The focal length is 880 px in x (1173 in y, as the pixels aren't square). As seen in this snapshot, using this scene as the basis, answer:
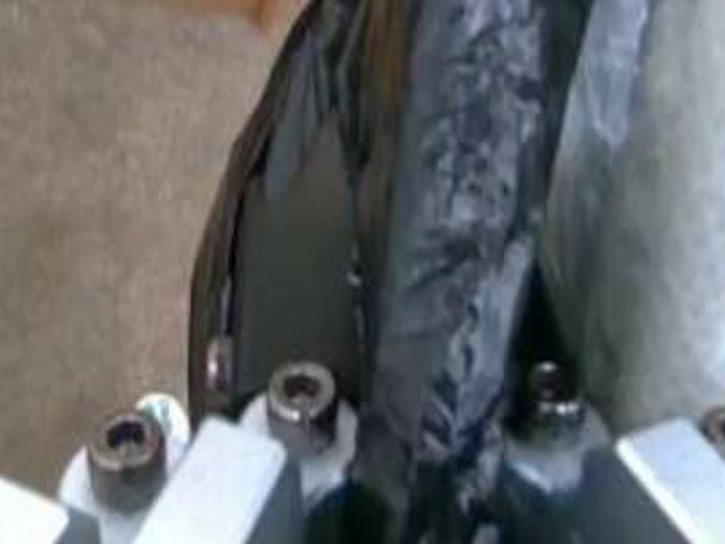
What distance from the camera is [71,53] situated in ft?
2.46

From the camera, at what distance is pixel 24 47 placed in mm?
730

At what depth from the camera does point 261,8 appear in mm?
845

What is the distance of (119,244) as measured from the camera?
0.69m

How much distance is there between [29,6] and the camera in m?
0.75

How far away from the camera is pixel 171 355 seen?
2.199 ft

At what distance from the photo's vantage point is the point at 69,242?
669 mm
